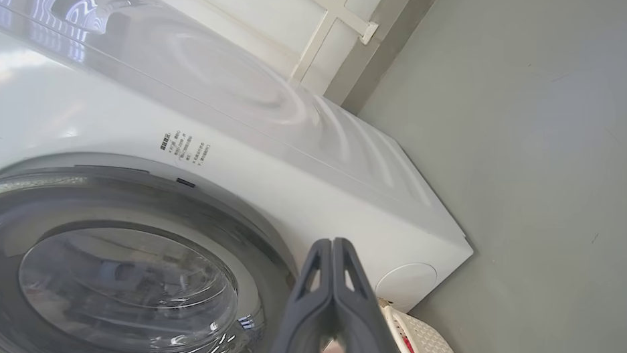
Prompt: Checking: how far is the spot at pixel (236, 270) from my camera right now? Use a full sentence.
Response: By my estimate, the spot at pixel (236, 270) is 16.1 in from the camera.

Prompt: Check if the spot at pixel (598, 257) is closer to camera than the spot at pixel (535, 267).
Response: Yes.

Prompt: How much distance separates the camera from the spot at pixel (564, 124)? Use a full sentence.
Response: The spot at pixel (564, 124) lies at roughly 18.4 in from the camera.

